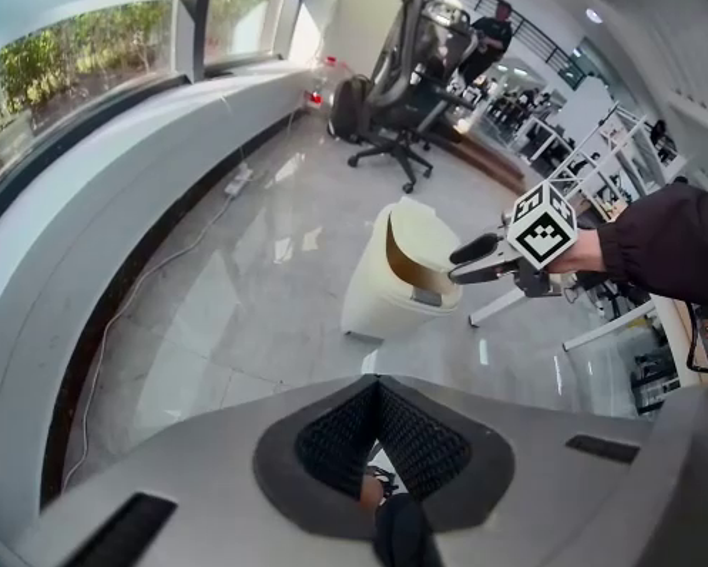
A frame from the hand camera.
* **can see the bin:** YES
